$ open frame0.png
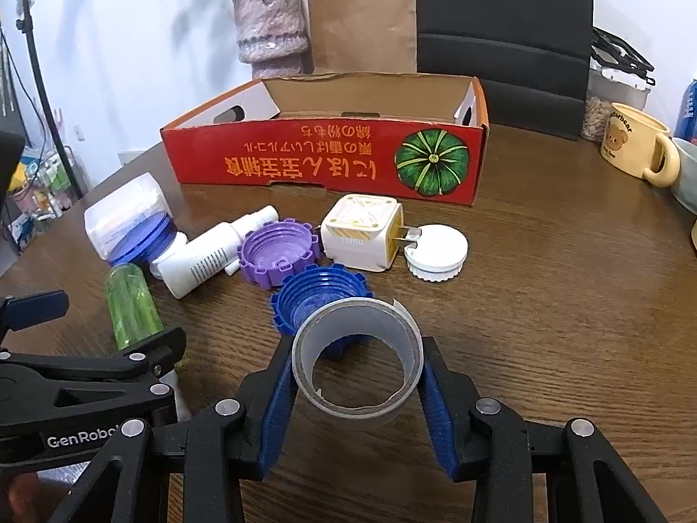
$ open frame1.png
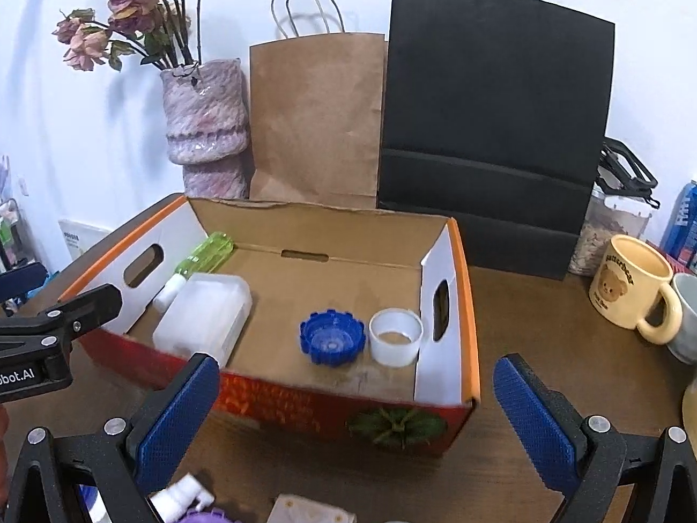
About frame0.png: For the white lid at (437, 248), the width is 3.4 centimetres.
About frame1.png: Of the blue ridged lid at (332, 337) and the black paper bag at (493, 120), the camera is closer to the blue ridged lid.
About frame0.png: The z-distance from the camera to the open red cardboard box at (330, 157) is 26.3 centimetres.
